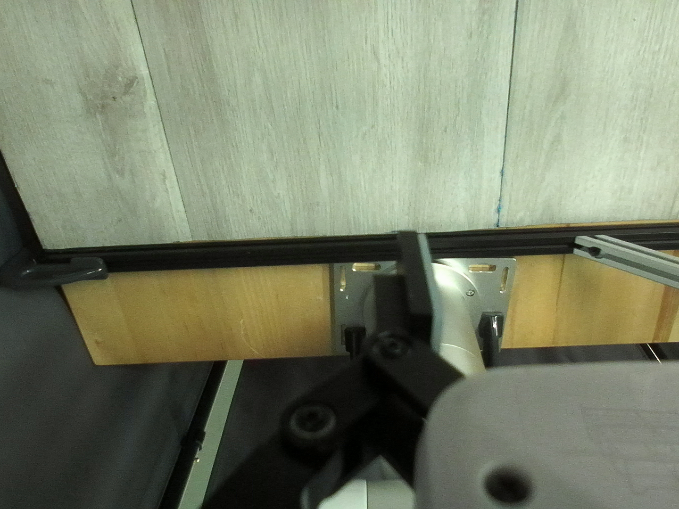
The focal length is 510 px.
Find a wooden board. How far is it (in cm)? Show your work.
Pixel: (332, 99)
Endpoints: (163, 119), (505, 119)
Size in the image = 505 - 163 = 342 px
True size ≈ 30.4 cm
Distance = focal length * true size / size in the image = 510 * 30.4 / 342 = 45.3 cm
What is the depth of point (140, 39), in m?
0.42
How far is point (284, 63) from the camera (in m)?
0.43
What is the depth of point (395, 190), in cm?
48.7
